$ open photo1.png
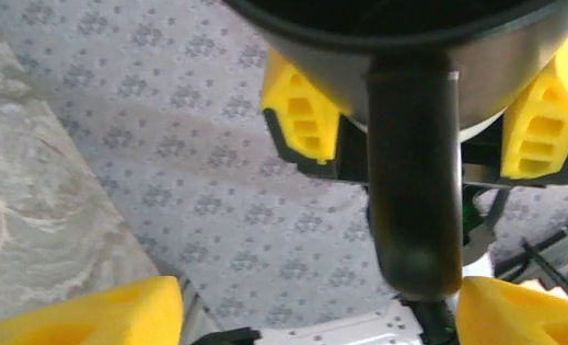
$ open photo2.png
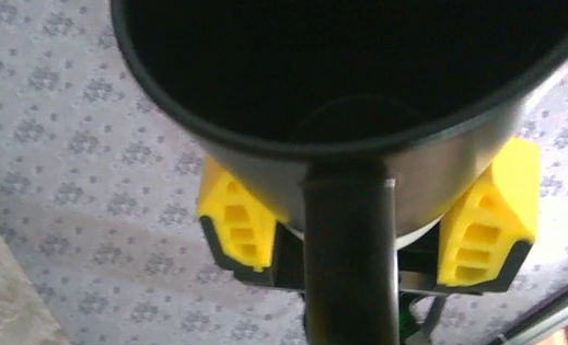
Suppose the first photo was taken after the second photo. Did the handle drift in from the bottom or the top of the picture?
the bottom
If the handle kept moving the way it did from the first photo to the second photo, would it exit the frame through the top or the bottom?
the bottom
